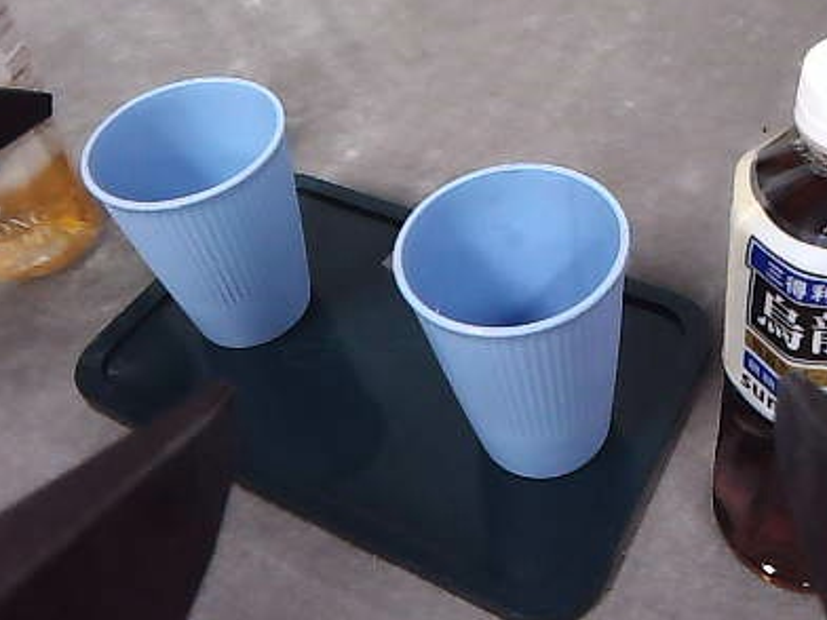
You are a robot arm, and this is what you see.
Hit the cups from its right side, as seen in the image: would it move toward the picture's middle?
no
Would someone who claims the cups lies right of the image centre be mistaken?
yes
